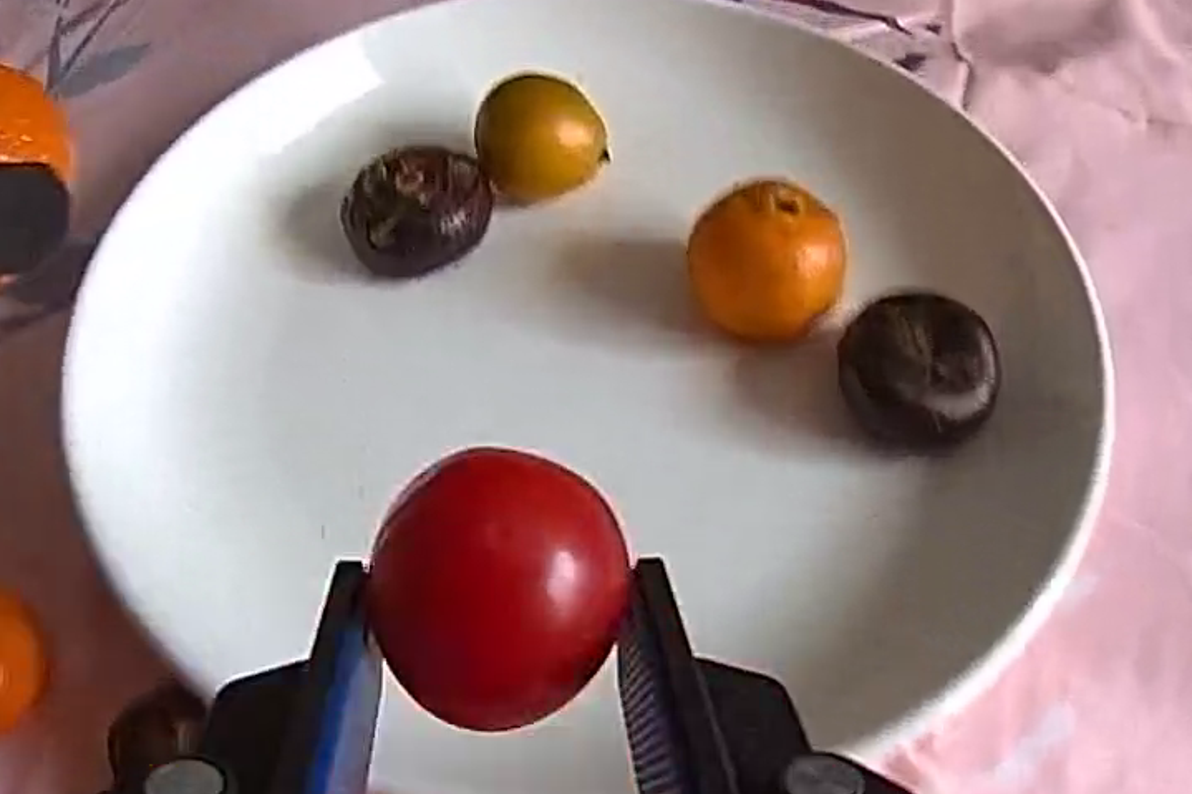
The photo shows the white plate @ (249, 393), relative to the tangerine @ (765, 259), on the left.
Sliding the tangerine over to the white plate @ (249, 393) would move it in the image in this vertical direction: down.
